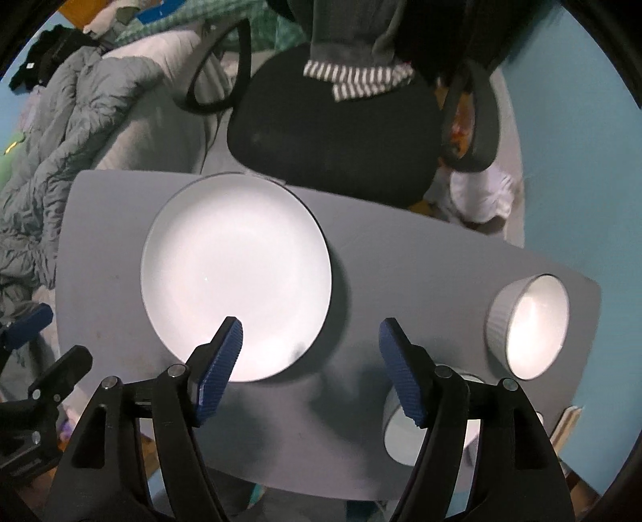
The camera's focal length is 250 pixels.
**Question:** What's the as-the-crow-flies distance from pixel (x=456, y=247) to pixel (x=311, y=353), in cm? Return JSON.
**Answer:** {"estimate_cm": 18.2}

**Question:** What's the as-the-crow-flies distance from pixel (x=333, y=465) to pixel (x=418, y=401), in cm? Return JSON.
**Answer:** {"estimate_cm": 25.7}

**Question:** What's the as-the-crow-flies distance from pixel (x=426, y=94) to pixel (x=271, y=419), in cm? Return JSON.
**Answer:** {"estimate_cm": 67.4}

